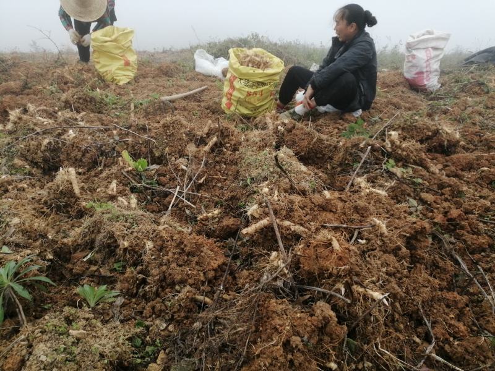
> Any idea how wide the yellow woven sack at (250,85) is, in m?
~0.562 m.
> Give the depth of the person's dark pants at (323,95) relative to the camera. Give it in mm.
~2680 mm.
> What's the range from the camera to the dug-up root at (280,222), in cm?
~154.2 cm.
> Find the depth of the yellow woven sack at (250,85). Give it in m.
~2.692 m.
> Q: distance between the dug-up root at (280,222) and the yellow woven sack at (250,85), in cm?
~152.3 cm.
